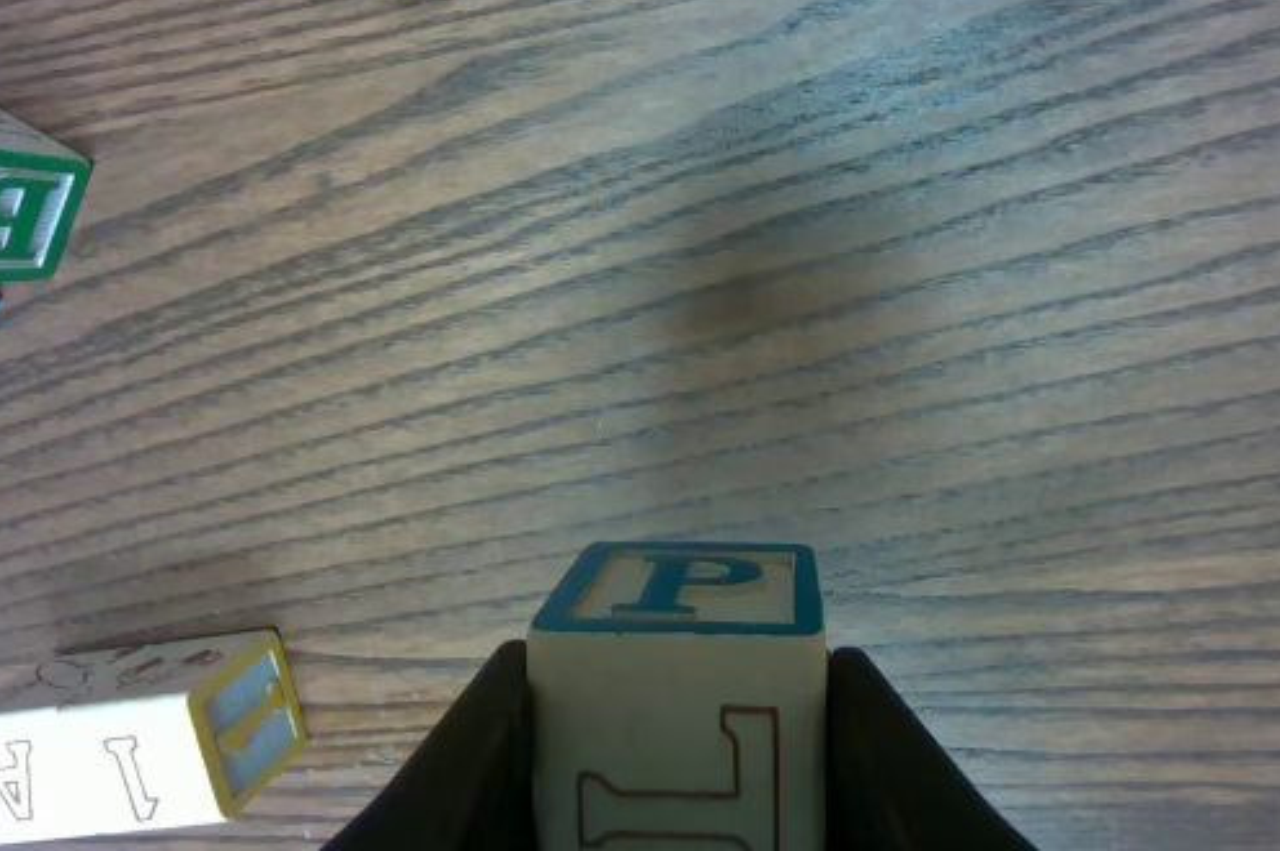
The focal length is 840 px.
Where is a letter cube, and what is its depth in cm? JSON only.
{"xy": [677, 656], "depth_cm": 7.8}
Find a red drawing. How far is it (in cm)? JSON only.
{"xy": [690, 808], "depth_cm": 7.9}
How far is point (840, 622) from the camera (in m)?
0.177
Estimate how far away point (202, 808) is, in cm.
16.8
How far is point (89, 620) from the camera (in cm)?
20.0
